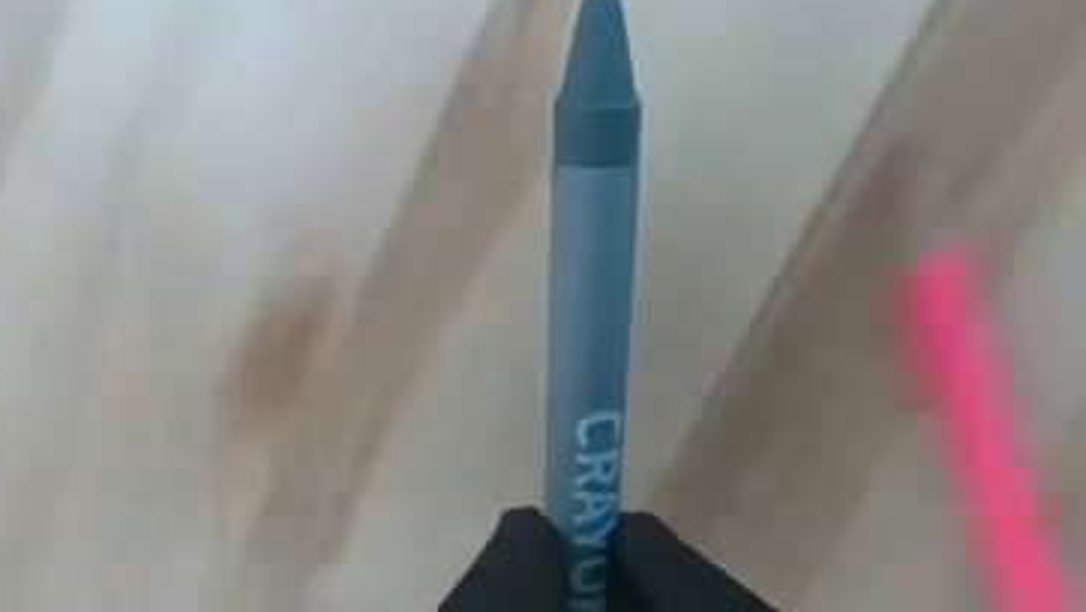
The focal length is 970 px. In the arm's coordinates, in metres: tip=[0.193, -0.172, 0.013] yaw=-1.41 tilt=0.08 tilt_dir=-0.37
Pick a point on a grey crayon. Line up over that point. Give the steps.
Grey crayon: pixel (589, 472)
Where the gripper would land: (561, 486)
Error right in the picture ≈ -0.001 m
Error up in the picture ≈ 0.015 m
Picture right, in the arm's axes = (cos(yaw), sin(yaw)) = (cos(-1.41), sin(-1.41)) = (0.160, -0.987)
Picture up, in the arm's axes = (-sin(yaw), cos(yaw)) = (0.987, 0.160)
Move = error right × picture right + error up × picture up = -0.001 × (0.160, -0.987) + 0.015 × (0.987, 0.160) = (0.015, 0.003) m
Goal = tip + move = (0.193, -0.172) + (0.015, 0.003) = (0.208, -0.169) m
Distance to move = √(0.015² + 0.003²) = 0.015 m
Lined up already (within 0.02 m)? 0.015 < 0.02, so yes
